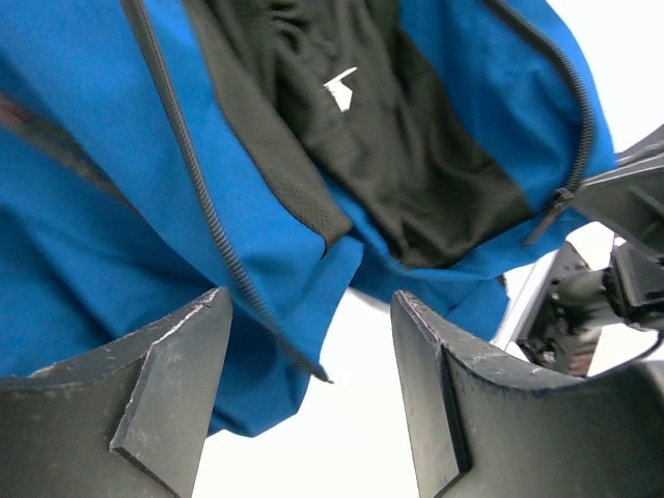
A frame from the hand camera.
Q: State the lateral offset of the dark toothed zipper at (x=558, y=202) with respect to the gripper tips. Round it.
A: right by 5 inches
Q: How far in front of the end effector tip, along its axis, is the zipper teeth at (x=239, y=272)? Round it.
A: 1 inch
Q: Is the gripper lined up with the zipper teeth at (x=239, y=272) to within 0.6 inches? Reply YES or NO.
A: NO
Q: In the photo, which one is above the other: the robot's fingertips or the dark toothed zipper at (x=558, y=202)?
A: the dark toothed zipper at (x=558, y=202)
